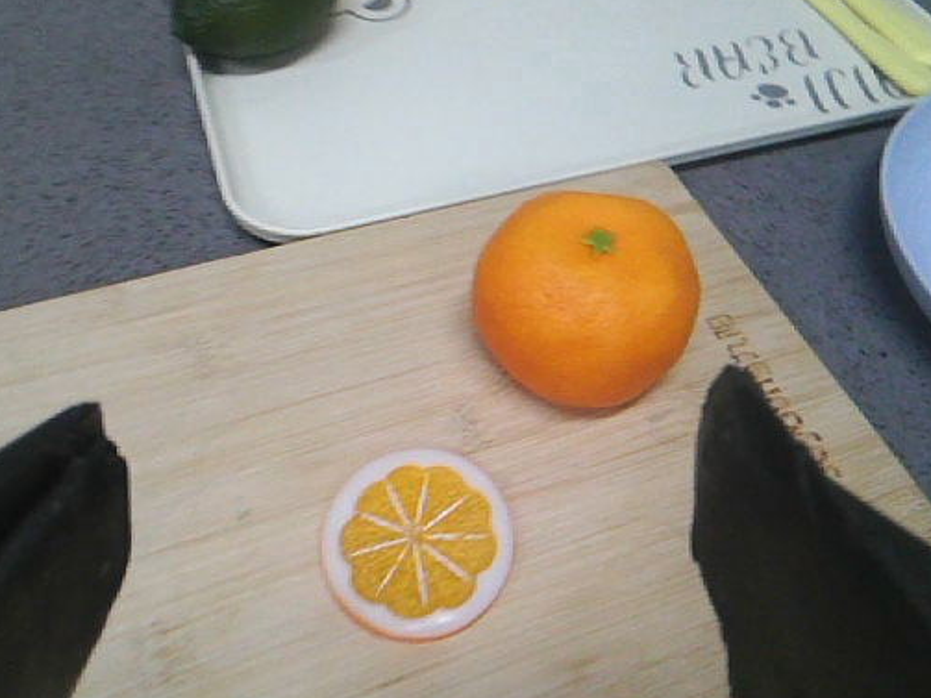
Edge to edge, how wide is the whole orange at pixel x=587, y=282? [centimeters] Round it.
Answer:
7 cm
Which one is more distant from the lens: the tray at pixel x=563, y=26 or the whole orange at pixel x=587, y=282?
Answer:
the tray
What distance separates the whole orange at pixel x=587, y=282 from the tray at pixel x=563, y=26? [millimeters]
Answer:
243 mm
